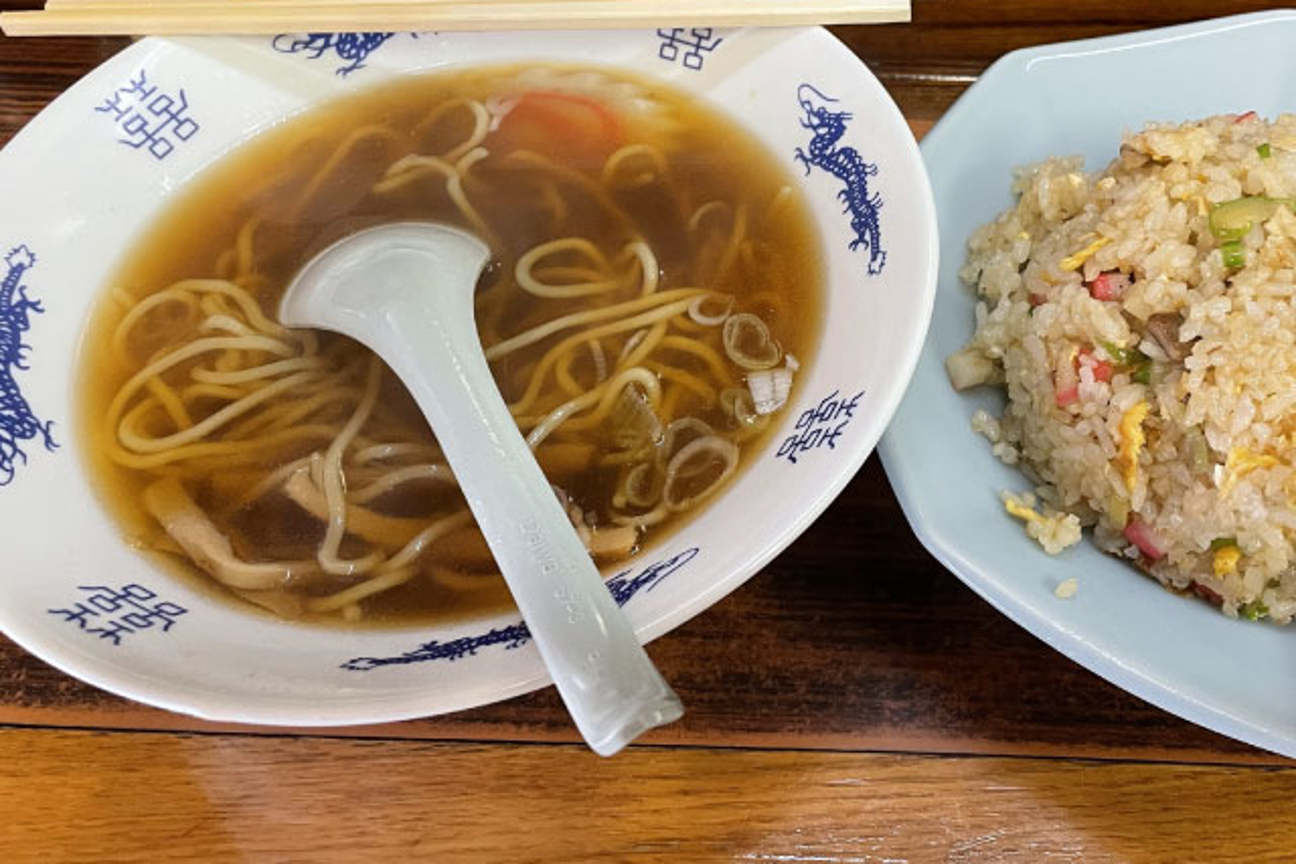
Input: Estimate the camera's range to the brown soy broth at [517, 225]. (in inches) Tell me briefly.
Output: That's 15.9 inches.
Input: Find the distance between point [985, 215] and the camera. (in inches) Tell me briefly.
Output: Estimated at 16.2 inches.
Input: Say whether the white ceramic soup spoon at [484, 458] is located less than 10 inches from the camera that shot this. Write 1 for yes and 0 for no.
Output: 0
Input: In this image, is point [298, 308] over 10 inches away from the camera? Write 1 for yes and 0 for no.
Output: 1
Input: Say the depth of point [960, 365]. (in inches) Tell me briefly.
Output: Roughly 14.9 inches.
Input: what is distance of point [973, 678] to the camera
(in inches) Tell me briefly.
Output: Close to 14.0 inches.
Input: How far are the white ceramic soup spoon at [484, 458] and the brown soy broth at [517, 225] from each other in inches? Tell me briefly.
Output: Straight line: 3.4 inches.
